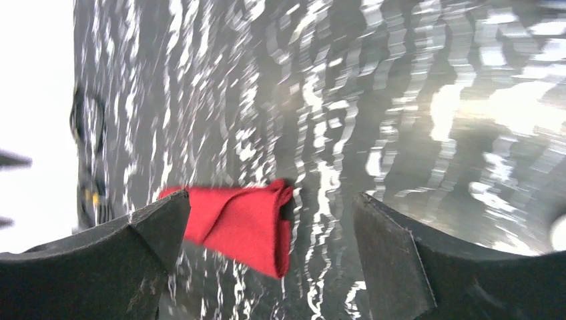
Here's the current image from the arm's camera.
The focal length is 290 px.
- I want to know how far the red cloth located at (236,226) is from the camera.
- Depth: 0.388 m.
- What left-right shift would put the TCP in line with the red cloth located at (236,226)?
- Around 0.054 m to the left.
